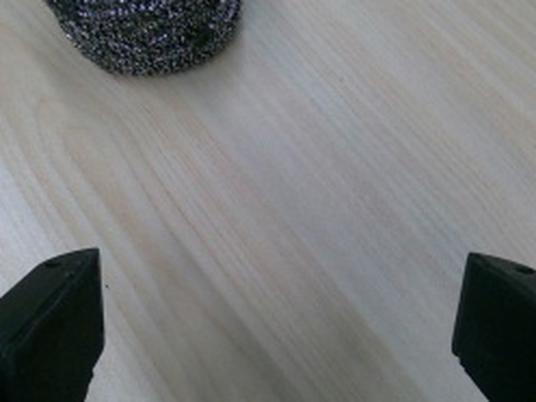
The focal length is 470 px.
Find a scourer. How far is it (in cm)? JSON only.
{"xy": [143, 18], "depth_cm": 12.1}
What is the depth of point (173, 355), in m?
0.134
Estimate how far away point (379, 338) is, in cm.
13.4
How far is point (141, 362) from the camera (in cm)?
13.4
